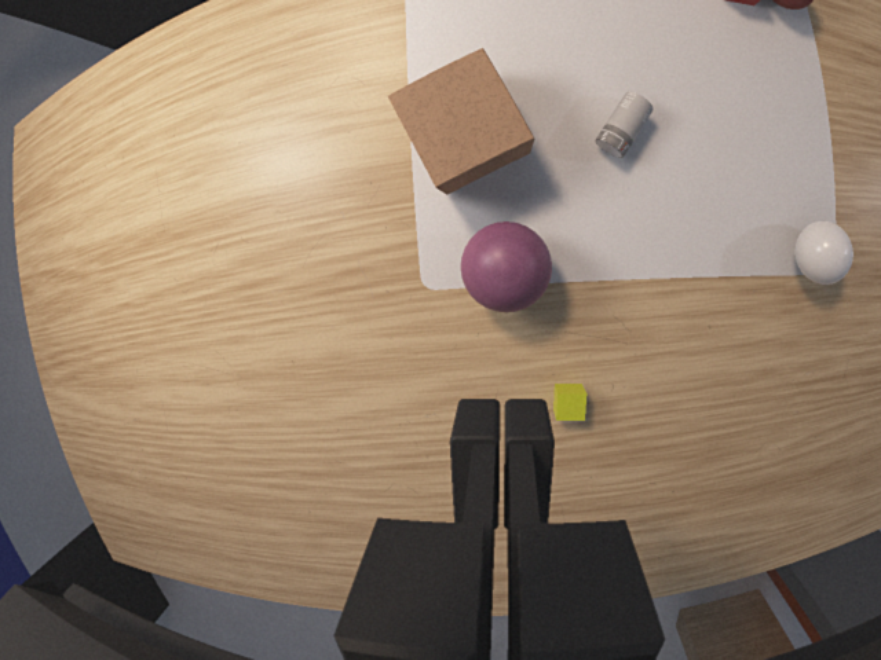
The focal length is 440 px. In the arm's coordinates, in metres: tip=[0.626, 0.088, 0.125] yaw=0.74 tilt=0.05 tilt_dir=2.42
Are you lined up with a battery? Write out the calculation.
Battery: at (624, 124)
Where the gripper would land: (504, 304)
Offset right in the picture ≈ 0.092 m
Offset up in the picture ≈ 0.136 m
Picture right, in the arm's axes = (cos(yaw), sin(yaw)) = (cos(0.74), sin(0.74)) = (0.738, 0.674)
Picture up, in the arm's axes = (-sin(yaw), cos(yaw)) = (-0.674, 0.738)
Move = offset right × picture right + offset up × picture up = 0.092 × (0.738, 0.674) + 0.136 × (-0.674, 0.738) = (-0.024, 0.162) m
New position = tip + move = (0.626, 0.088) + (-0.024, 0.162) = (0.602, 0.250) m
Length of the move = √((-0.024)² + 0.162²) = 0.164 m
Lined up (within 0.02 m)? 0.164 ≥ 0.02, so no
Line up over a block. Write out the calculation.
Block: at (569, 402)
Where the gripper would land: (504, 304)
Offset right in the picture ≈ 0.052 m
Offset up in the picture ≈ -0.085 m
Picture right, in the arm's axes = (cos(yaw), sin(yaw)) = (cos(0.74), sin(0.74)) = (0.738, 0.674)
Picture up, in the arm's axes = (-sin(yaw), cos(yaw)) = (-0.674, 0.738)
Move = offset right × picture right + offset up × picture up = 0.052 × (0.738, 0.674) + (-0.085) × (-0.674, 0.738) = (0.096, -0.028) m
New position = tip + move = (0.626, 0.088) + (0.096, -0.028) = (0.722, 0.060) m
Length of the move = √(0.096² + (-0.028)²) = 0.100 m
Already lined up (within 0.02 m)? 0.100 ≥ 0.02, so no
